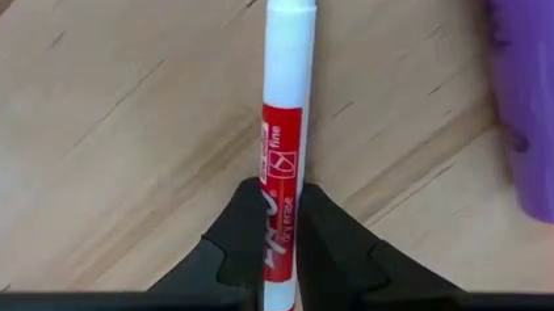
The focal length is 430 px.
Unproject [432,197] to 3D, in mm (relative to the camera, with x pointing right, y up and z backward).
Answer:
(40, -11, -115)

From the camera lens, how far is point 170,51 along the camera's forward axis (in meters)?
0.09

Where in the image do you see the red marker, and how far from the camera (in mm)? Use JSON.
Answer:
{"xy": [282, 143], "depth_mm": 94}

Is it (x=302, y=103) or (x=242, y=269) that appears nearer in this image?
(x=242, y=269)

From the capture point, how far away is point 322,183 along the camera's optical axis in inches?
4.31

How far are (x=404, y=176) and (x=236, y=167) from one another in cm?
4.3

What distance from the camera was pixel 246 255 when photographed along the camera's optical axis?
0.227ft

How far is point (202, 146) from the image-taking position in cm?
10.0

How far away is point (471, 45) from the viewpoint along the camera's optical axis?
3.79 inches

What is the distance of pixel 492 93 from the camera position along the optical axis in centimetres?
10.2

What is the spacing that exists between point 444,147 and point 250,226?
0.183 ft

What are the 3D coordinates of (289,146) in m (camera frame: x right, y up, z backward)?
(0.003, 0.002, -0.094)

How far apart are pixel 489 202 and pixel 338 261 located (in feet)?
0.22

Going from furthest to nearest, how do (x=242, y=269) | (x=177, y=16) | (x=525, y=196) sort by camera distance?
(x=525, y=196) > (x=177, y=16) > (x=242, y=269)

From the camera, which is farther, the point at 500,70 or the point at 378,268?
the point at 500,70

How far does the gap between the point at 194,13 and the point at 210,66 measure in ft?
0.04

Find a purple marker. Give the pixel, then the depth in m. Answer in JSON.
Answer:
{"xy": [523, 50], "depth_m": 0.087}

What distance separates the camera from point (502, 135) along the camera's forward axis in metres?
0.11

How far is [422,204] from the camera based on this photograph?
0.379 ft
